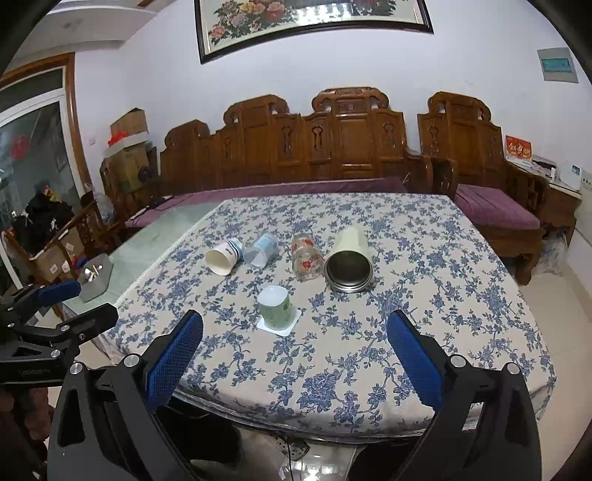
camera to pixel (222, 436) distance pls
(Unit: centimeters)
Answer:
The distance from the camera to pixel (222, 436) is 57.0 cm.
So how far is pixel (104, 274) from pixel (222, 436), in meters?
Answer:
Going straight from pixel (104, 274) to pixel (222, 436) covers 0.694 m.
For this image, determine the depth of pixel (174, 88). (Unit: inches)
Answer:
Relative to the camera, pixel (174, 88) sits at a depth of 58.6 in.
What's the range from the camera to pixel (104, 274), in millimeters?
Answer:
The distance between the lens and pixel (104, 274) is 572 mm.
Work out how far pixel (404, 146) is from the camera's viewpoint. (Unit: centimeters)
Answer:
Pixel (404, 146) lies at roughly 126.6 cm from the camera.
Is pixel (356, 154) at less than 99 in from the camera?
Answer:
yes
